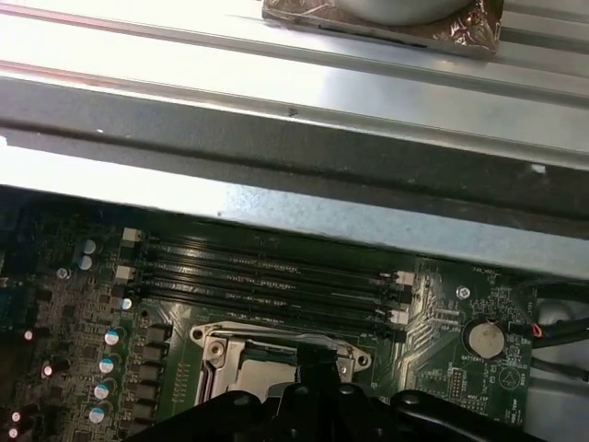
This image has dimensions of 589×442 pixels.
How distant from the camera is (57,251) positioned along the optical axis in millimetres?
208

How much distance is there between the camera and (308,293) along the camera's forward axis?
0.21 meters

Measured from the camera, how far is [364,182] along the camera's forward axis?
0.06 meters

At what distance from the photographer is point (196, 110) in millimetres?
62

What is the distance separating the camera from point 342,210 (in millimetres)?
62

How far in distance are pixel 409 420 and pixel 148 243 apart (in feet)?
0.52

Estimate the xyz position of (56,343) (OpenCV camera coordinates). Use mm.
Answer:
(-133, 67, 204)

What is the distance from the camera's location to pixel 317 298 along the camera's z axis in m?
0.21

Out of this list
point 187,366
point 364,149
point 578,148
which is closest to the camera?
point 364,149

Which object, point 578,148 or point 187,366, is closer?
point 187,366

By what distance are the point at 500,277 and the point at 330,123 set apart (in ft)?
0.46

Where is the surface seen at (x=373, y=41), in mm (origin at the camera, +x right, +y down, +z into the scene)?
(55, -124, 247)

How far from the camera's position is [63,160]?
0.06 meters

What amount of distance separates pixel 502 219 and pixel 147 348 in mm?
190

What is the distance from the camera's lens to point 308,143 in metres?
0.06

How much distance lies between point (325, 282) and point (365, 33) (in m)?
0.17

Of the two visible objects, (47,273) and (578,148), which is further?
(578,148)

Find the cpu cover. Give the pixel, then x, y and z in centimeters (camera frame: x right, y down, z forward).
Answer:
(218, 354), at (-4.0, 7.0, 19.8)
